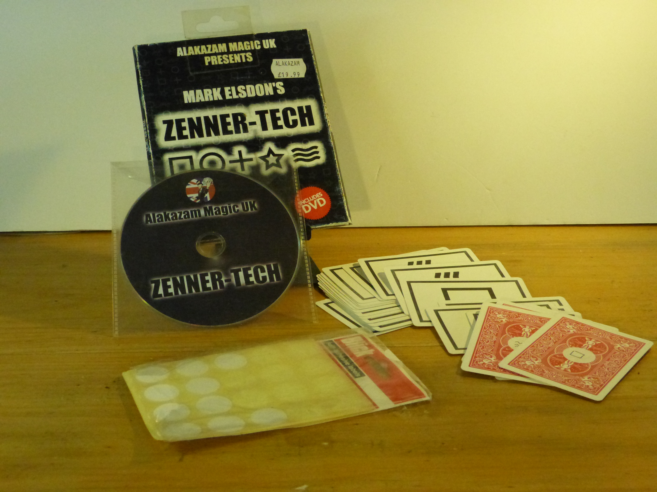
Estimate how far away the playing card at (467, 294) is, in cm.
60.5
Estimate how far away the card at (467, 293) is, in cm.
60.5
